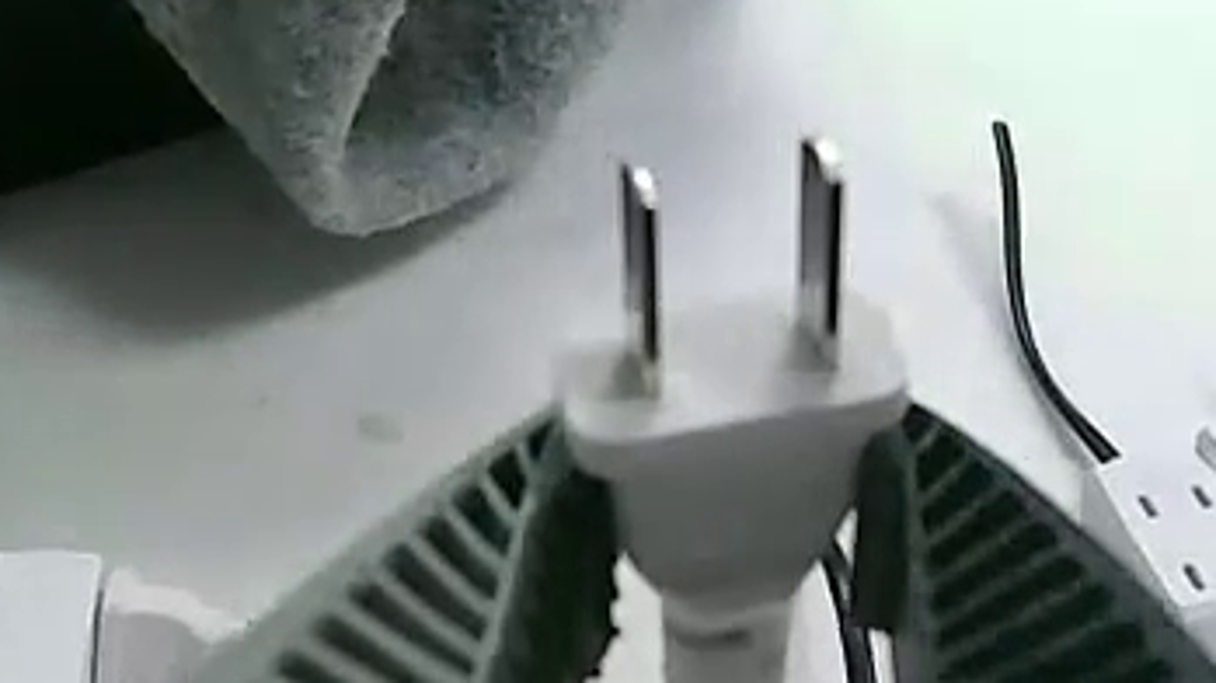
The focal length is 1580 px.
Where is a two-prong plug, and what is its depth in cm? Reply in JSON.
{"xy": [726, 419], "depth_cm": 11.5}
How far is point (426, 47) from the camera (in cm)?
40.5
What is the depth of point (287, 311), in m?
0.376
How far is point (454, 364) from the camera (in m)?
0.359
